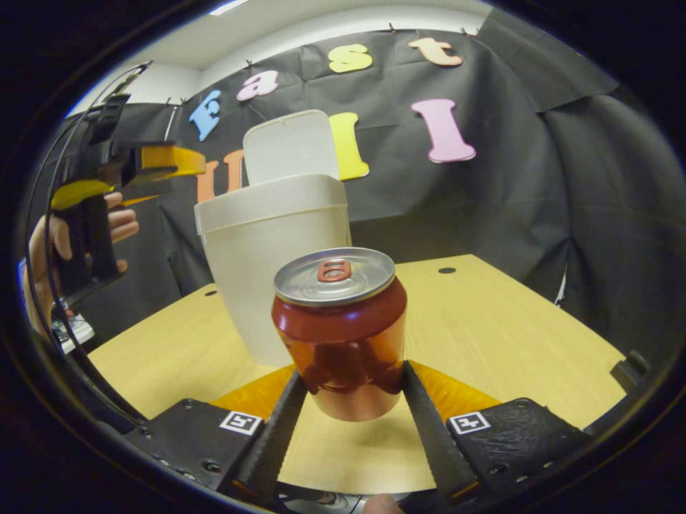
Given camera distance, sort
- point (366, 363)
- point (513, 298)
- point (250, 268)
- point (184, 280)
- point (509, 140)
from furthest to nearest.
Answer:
1. point (184, 280)
2. point (509, 140)
3. point (513, 298)
4. point (250, 268)
5. point (366, 363)

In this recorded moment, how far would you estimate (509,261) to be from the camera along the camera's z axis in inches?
25.99

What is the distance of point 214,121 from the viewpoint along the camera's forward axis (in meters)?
0.830

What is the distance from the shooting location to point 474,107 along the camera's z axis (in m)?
0.535

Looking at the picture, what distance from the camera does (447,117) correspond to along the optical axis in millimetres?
580

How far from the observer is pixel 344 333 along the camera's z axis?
0.079 m

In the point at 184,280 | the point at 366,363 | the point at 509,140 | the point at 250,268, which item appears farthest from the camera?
the point at 184,280

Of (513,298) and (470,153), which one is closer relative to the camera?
(513,298)

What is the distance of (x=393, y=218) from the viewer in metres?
0.733

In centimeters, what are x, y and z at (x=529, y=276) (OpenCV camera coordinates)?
(69.8, 7.6, 64.5)

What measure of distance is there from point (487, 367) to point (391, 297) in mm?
249

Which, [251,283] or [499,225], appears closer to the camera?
[251,283]

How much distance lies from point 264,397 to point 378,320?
7.5 centimetres

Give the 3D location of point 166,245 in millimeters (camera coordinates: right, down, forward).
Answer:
(-937, -77, 942)

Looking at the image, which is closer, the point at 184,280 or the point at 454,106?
the point at 454,106

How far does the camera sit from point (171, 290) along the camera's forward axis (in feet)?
3.175

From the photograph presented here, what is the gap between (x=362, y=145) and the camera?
2.306 ft

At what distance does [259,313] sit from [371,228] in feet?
1.830

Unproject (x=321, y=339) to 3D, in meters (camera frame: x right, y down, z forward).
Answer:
(-0.008, 0.035, 0.080)

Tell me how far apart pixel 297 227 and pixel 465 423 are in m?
0.241

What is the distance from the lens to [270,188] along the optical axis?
23.3cm

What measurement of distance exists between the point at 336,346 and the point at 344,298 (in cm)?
2.2

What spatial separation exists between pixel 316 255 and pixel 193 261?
1139mm
